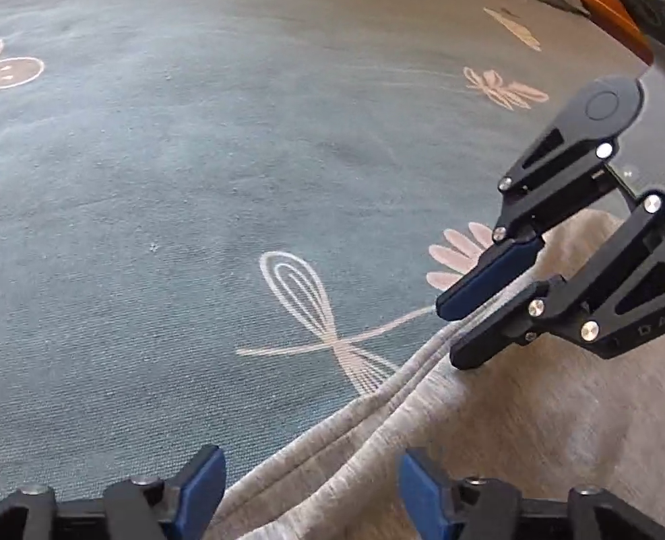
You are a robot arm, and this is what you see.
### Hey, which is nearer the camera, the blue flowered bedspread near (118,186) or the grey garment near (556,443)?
the grey garment

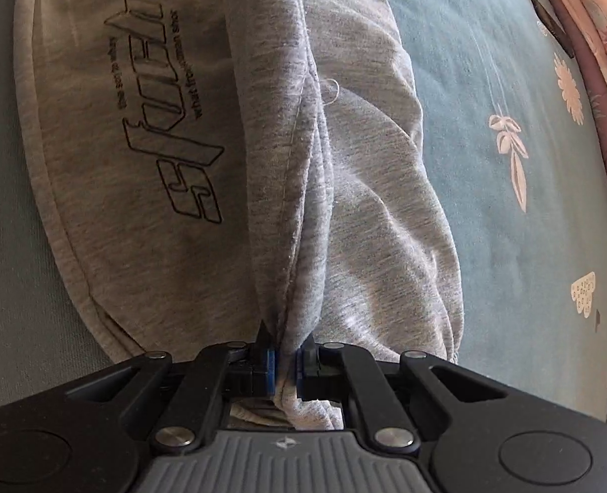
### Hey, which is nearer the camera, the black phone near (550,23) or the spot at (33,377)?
the spot at (33,377)

